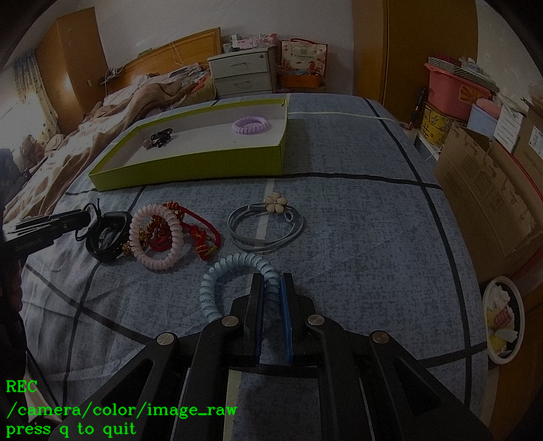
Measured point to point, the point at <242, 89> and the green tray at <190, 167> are 129.0cm apart.
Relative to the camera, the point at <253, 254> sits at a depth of 13.9cm.
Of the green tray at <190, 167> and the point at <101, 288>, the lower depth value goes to the point at <101, 288>.
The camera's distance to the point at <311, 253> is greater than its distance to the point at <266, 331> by 3.0cm.
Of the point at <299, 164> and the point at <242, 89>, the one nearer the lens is the point at <299, 164>.
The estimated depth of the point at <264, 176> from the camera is 19.8cm.
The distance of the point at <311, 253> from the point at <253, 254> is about 4.0cm.
